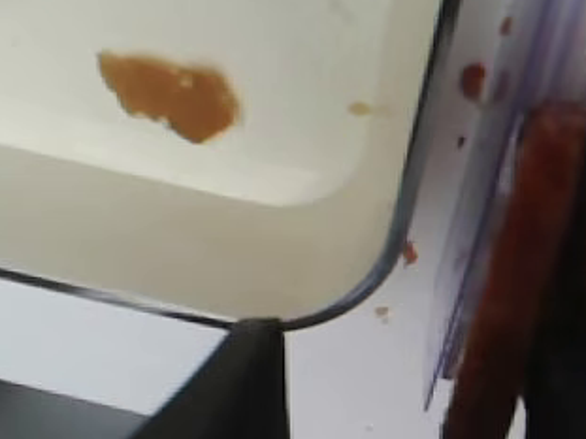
which is nearer, the point at (102, 104) or the point at (381, 12)
Tell me briefly. I'd say the point at (381, 12).
Could you estimate how far the point at (193, 413) is from the camera? Roughly is fine. Tell me briefly. About 10 cm.
How much distance separates the camera from the point at (4, 31)? Roughly is fine. Tell me briefly. The depth is 17 cm.
How much distance separates the camera from the point at (456, 97)? Roughly is fine. Tell me briefly. Looks like 16 cm.
Range to the point at (511, 321)? Roughly is fine. Tell me briefly. Somewhere near 11 cm.
What's the as-the-crow-flies distance from the point at (102, 104) to the point at (456, 97)? Roughly is fine. Tell me briefly. Around 7 cm, point to point.
Say the depth of the point at (210, 113). Roughly is fine. Tell me briefly. Approximately 17 cm.
